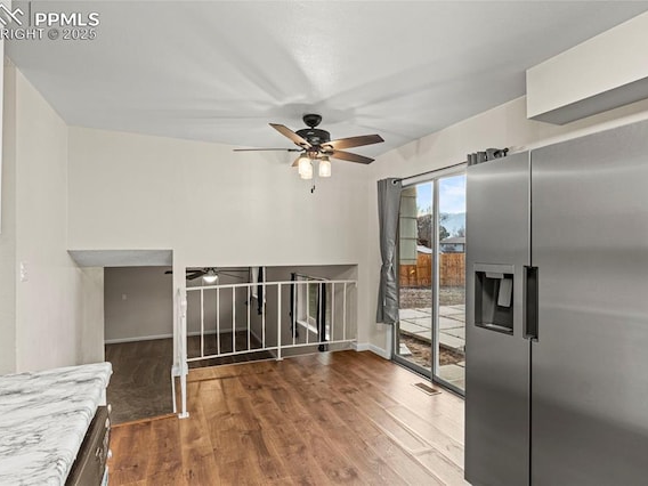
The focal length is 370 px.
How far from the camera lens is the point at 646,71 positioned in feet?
6.01

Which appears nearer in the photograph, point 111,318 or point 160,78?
point 160,78

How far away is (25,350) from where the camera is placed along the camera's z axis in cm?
244

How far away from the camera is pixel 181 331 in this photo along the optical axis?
3.61 m

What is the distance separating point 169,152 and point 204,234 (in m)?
0.99

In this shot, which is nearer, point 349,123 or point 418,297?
point 349,123

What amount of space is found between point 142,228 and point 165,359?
3.46 m

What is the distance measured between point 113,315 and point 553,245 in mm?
8450

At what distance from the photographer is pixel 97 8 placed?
69.9 inches

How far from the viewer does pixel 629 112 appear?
2207mm

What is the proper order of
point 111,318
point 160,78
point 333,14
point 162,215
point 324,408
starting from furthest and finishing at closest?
1. point 111,318
2. point 162,215
3. point 324,408
4. point 160,78
5. point 333,14

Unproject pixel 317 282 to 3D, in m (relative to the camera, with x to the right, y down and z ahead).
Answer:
(-0.09, 0.56, 5.17)

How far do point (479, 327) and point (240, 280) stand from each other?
25.6ft

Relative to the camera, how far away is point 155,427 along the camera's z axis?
2956mm

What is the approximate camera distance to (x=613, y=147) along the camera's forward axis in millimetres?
1526

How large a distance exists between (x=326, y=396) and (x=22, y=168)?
3070 millimetres

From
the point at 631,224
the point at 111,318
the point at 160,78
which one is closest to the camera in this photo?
the point at 631,224

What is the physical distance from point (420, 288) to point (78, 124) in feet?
13.1

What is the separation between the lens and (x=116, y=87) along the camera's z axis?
2711 mm

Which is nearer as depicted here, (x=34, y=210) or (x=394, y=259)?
(x=34, y=210)

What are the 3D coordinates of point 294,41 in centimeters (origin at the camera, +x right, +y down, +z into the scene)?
(-17, -115, 210)

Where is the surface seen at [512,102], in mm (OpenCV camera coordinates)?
(1525, -1137, 2973)

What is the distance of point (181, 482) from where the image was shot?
2.26 m
